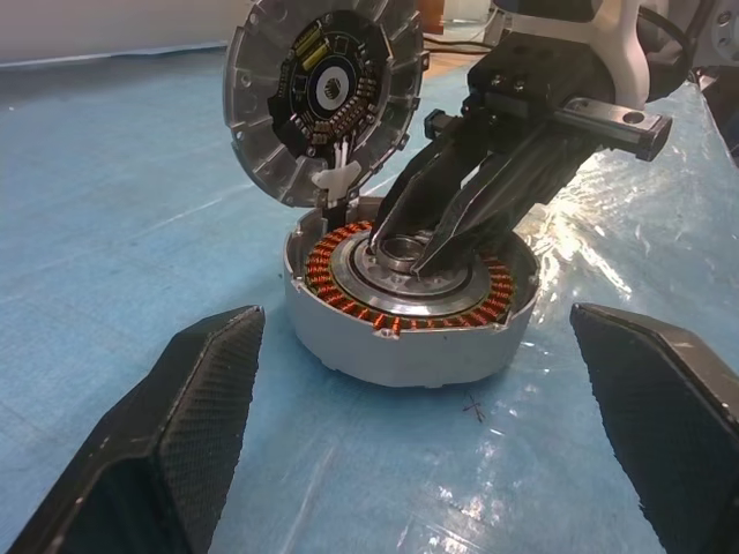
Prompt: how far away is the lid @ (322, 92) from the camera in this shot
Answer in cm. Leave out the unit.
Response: 16.7

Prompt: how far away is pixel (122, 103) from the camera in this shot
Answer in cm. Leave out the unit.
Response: 41.4

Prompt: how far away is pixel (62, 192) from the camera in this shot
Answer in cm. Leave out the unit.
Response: 26.3

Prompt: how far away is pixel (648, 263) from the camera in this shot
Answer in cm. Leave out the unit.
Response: 24.8

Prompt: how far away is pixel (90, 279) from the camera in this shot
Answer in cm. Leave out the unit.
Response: 19.6

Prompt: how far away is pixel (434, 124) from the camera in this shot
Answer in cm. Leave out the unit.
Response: 20.2

